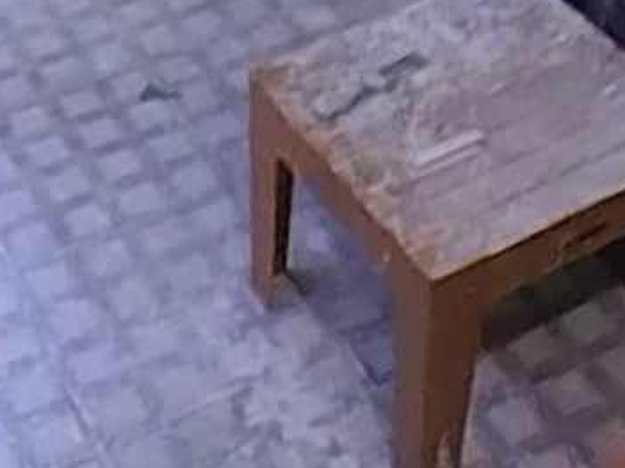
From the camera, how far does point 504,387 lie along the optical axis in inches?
70.93

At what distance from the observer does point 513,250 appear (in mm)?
1471

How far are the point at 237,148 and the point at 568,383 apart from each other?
762 mm

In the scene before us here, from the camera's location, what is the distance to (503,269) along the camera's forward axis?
1.467 metres

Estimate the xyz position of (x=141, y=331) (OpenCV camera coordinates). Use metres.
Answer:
(-0.268, 0.153, 1.984)

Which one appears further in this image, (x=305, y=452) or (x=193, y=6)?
(x=193, y=6)

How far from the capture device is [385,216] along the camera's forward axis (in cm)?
149.4

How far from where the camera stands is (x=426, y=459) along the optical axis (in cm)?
169.4

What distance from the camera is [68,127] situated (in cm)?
226.1

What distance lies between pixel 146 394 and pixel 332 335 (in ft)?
0.967

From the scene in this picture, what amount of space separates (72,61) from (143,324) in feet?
2.002

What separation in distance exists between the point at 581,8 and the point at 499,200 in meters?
0.382

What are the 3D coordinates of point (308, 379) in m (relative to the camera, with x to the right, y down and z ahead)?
(-0.005, 0.217, 1.883)

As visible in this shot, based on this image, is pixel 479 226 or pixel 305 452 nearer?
pixel 479 226

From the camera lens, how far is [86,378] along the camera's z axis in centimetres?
190.7

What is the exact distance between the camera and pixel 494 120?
1.595 m

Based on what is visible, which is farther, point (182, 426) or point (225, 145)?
point (225, 145)

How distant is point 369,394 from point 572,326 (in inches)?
12.37

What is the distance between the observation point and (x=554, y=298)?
5.912ft

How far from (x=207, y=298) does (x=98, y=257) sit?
7.73 inches

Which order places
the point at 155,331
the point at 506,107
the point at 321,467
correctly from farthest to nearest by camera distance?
1. the point at 155,331
2. the point at 321,467
3. the point at 506,107

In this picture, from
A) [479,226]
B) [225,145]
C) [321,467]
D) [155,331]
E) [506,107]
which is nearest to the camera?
[479,226]

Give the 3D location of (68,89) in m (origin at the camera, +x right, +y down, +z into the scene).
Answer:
(-0.445, -0.263, 2.311)
